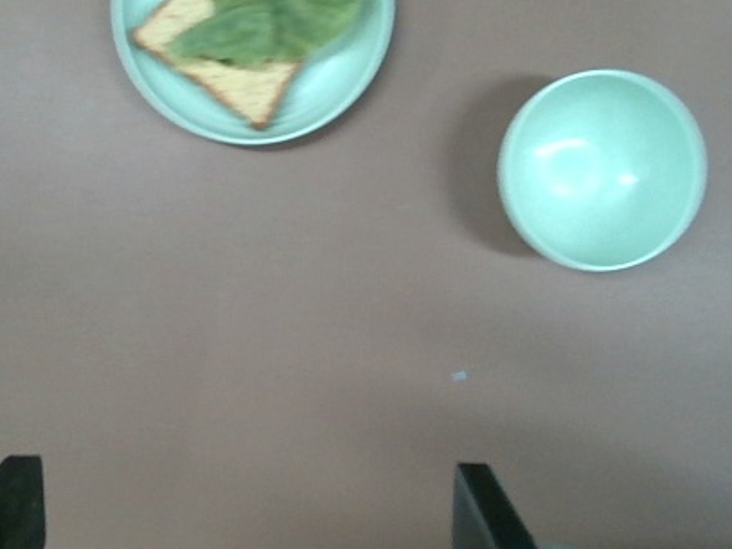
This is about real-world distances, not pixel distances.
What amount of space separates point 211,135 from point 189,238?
0.08 metres

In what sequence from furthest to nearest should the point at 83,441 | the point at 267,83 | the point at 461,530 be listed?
the point at 83,441, the point at 267,83, the point at 461,530

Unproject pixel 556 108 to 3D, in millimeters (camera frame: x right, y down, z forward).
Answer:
(134, -118, 504)

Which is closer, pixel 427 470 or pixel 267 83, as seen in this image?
pixel 267 83

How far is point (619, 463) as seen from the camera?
560 millimetres

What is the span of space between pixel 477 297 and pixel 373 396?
4.29 inches

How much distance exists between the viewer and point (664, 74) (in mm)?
536

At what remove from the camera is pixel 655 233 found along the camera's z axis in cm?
50.5

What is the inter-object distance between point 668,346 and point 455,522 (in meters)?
0.45

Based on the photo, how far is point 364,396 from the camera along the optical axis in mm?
540

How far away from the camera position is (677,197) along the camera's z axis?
0.51 metres

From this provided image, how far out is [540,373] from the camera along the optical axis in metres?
0.55

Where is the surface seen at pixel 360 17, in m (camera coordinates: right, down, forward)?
(-0.004, -0.188, 0.501)

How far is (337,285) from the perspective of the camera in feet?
1.74

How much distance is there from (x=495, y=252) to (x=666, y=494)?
8.94 inches

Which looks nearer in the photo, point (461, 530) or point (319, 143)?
point (461, 530)

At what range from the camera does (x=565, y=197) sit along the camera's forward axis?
527 millimetres

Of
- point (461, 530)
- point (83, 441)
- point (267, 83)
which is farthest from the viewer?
point (83, 441)

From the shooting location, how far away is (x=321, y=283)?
0.53 metres

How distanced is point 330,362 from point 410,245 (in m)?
0.11

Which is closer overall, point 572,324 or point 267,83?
point 267,83

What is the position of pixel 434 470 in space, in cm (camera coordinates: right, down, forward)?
(5.1, 14.9, 54.9)

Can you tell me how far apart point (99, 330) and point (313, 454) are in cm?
19.0
